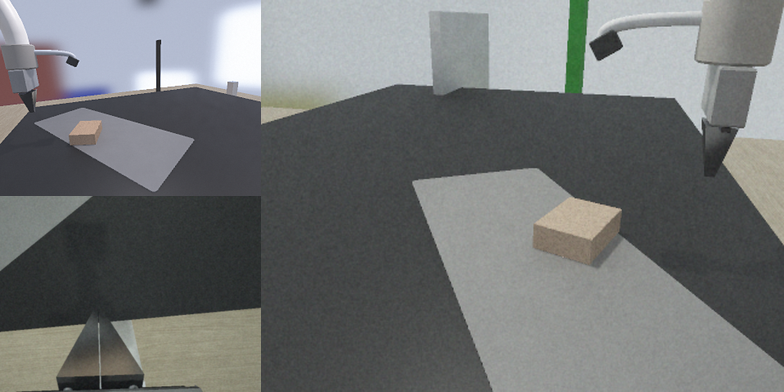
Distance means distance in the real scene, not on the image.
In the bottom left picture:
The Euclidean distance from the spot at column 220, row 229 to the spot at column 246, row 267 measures 0.076 meters.
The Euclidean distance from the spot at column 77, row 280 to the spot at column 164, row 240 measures 0.125 meters.
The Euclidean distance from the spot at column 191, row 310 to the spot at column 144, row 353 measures 1.639 meters.
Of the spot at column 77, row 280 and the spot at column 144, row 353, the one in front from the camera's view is the spot at column 77, row 280.
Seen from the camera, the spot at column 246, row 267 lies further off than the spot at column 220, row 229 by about 0.043 meters.
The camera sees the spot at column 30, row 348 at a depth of 1.693 meters.
